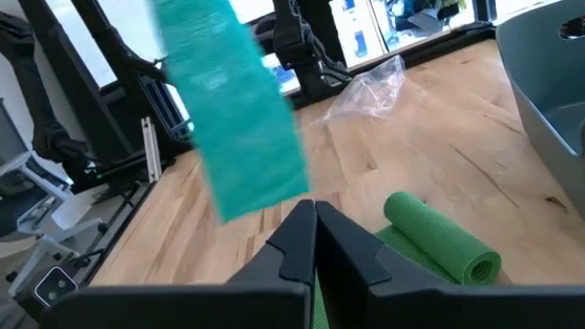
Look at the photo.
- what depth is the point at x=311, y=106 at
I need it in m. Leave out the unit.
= 0.722
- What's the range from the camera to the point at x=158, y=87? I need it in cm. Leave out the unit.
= 75.3
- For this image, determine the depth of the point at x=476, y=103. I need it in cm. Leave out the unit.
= 47.7
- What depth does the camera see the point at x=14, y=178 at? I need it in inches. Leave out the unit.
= 81.7
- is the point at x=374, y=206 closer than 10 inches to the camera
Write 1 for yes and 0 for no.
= 0
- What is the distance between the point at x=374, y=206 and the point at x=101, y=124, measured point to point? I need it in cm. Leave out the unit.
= 289.3
